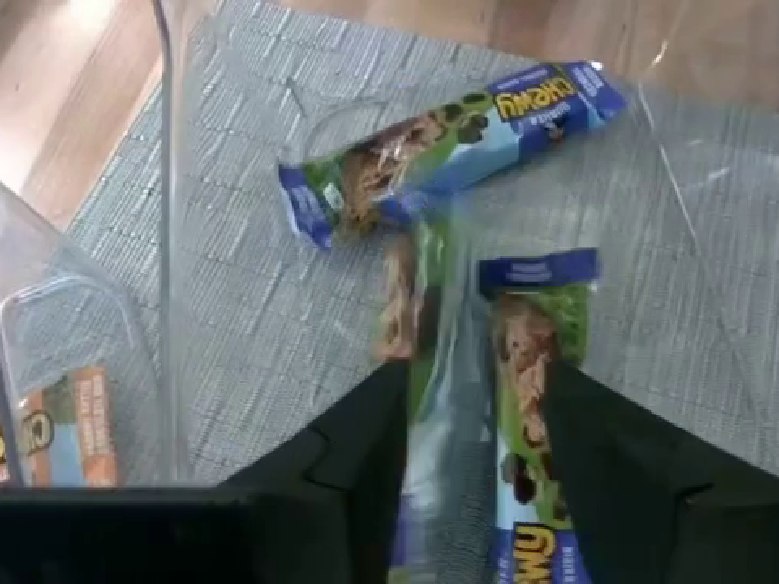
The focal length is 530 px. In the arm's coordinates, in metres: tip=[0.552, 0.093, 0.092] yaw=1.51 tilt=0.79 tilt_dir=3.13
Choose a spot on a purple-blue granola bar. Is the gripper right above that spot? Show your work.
Purple-blue granola bar: at (533, 351)
Going straight down, the gripper lands at: (480, 443)
Gap right in the picture ≈ 0.016 m
Gap up in the picture ≈ 0.024 m
Picture right, in the arm's axes = (cos(yaw), sin(yaw)) = (cos(1.51), sin(1.51)) = (0.061, 0.998)
Picture up, in the arm's axes = (-sin(yaw), cos(yaw)) = (-0.998, 0.061)
Move = gap right · picture right + gap up · picture up = 0.016 · (0.061, 0.998) + 0.024 · (-0.998, 0.061) = (-0.023, 0.017) m
Goal = tip + move = (0.552, 0.093) + (-0.023, 0.017) = (0.529, 0.110) m
Length of the move = √((-0.023)² + 0.017²) = 0.029 m
Lined up (within 0.02 m)? 0.029 ≥ 0.02, so no
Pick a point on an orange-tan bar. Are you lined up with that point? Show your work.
Orange-tan bar: at (44, 442)
Going straight down, the gripper lands at: (480, 443)
Gap right in the picture ≈ -0.137 m
Gap up in the picture ≈ -0.002 m
Picture right, in the arm's axes = (cos(yaw), sin(yaw)) = (cos(1.51), sin(1.51)) = (0.061, 0.998)
Picture up, in the arm's axes = (-sin(yaw), cos(yaw)) = (-0.998, 0.061)
Move = gap right · picture right + gap up · picture up = -0.137 · (0.061, 0.998) + (-0.002) · (-0.998, 0.061) = (-0.006, -0.137) m
Goal = tip + move = (0.552, 0.093) + (-0.006, -0.137) = (0.546, -0.044) m
Length of the move = √((-0.006)² + (-0.137)²) = 0.137 m
Lined up (within 0.02 m)? 0.137 ≥ 0.02, so no
